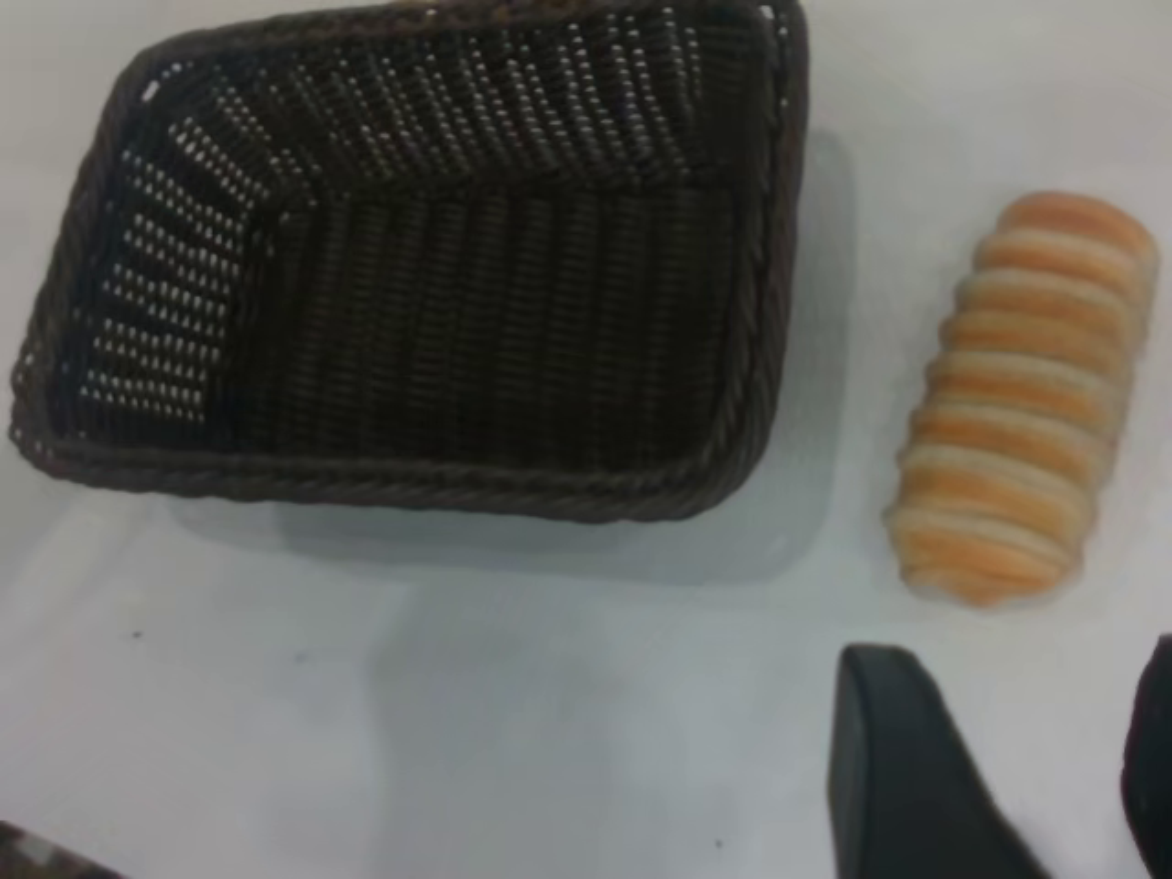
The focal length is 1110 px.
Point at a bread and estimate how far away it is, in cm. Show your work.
Position in the image: (1008, 458)
Endpoints: (966, 599), (1081, 196)
Span in the image = √((1081 − 966)² + (599 − 196)²) = 419 px
True span ≈ 14.3 cm
Depth = focal length × true span ÷ span in the image = 1110 × 14.3 ÷ 419 = 37.9 cm
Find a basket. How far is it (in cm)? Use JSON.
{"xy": [449, 255], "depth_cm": 49.8}
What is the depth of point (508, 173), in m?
0.483
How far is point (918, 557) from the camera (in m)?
0.361
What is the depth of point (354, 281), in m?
0.511
